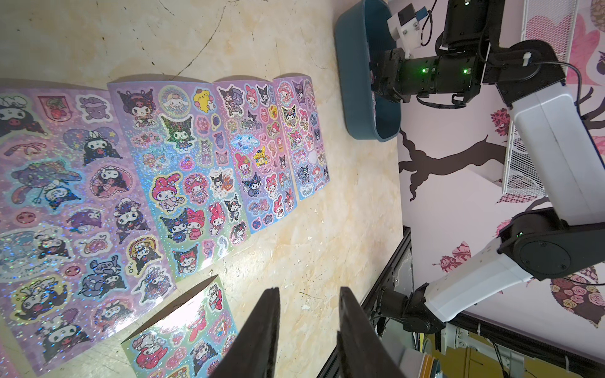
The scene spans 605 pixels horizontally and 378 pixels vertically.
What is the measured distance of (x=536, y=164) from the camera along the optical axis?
295 mm

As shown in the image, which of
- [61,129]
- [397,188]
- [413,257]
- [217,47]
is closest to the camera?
[61,129]

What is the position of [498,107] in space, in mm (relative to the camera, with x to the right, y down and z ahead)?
(518, -184, 563)

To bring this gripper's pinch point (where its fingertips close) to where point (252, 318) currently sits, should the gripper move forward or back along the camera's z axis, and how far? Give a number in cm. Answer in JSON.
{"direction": "back", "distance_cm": 2.1}

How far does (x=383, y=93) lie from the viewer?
390mm

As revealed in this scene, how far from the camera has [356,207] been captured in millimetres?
476

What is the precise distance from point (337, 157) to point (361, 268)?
10.35 inches

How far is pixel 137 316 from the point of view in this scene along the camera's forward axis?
17.3cm

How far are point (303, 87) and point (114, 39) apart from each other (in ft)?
0.712

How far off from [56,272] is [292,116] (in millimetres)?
268

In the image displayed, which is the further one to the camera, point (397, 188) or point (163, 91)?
point (397, 188)

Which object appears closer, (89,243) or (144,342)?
(89,243)

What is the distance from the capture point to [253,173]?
0.258 m

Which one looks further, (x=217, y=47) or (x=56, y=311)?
(x=217, y=47)

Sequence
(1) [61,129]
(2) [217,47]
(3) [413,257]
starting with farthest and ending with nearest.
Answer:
(3) [413,257] > (2) [217,47] > (1) [61,129]

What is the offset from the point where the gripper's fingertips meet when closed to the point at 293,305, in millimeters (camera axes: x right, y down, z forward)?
(-17, 127, 227)

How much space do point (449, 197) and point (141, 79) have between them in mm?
811

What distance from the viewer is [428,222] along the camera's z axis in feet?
2.474

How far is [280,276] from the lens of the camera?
0.987 ft

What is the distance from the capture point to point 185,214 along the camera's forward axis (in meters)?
0.200

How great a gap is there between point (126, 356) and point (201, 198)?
5.17 inches

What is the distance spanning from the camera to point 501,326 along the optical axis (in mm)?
680

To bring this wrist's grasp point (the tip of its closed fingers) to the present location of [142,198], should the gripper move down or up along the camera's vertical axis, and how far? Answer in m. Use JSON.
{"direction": "up", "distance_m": 0.037}

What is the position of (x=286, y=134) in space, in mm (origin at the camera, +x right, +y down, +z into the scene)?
(-25, -64, 306)

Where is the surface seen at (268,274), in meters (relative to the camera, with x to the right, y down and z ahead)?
(-0.048, 0.117, 0.284)

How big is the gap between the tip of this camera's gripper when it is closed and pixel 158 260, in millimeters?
158
